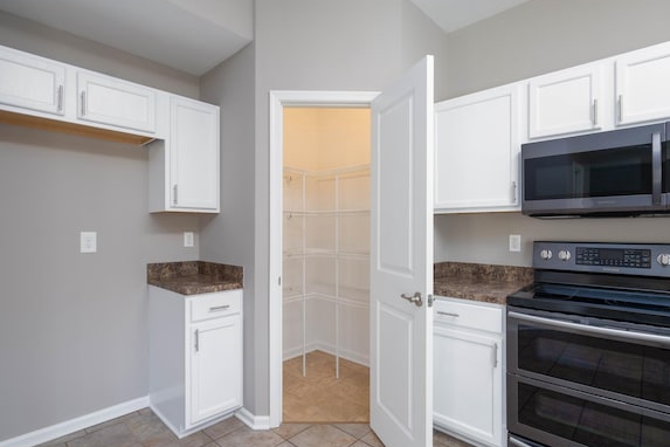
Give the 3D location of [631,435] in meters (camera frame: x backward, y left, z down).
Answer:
(-1.49, -1.26, 0.90)

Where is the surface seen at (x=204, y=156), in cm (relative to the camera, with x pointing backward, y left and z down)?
(-242, 93, -48)

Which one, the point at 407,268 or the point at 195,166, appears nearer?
the point at 407,268

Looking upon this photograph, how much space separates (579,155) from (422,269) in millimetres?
1015

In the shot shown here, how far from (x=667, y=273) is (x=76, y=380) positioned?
3413 mm

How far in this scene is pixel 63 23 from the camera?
202 cm

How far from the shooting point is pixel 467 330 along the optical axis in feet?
6.42

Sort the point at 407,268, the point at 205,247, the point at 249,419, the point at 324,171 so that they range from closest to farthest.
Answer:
the point at 407,268, the point at 249,419, the point at 205,247, the point at 324,171

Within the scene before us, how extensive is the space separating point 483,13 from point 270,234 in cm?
220

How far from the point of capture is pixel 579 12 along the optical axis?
219 cm

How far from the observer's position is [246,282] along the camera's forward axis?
226 centimetres

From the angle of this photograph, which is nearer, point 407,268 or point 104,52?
point 407,268

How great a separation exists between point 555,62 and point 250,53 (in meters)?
1.98

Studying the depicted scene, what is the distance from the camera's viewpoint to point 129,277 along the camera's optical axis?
2362mm

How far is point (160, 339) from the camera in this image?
2306mm

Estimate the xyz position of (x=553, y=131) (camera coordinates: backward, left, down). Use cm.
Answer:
(-191, -119, -50)

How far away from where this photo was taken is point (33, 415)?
197 cm

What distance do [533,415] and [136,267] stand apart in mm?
2555

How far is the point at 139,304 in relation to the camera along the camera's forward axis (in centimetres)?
241

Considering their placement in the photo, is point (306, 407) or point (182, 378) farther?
point (306, 407)

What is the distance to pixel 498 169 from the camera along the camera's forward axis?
2.09 m

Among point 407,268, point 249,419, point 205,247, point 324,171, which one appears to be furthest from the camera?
point 324,171

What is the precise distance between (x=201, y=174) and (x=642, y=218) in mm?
2683
